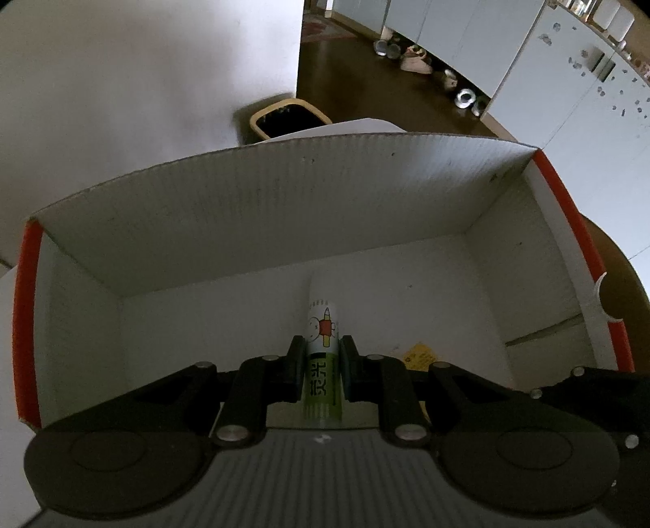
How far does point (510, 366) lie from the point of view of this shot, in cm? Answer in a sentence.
The estimated depth of point (510, 366) from the camera is 18.0 centimetres.
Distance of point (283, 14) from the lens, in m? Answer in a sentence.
Point (283, 14) sits 0.654 metres from the camera.
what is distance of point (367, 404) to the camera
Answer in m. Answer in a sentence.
Point (367, 404) lies at roughly 0.169 metres from the camera.
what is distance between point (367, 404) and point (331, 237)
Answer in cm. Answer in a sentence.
The vector from point (367, 404) to point (331, 237) has a length of 10.5 centimetres.
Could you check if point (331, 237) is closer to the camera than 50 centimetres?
Yes.
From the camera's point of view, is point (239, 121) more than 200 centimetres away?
No.
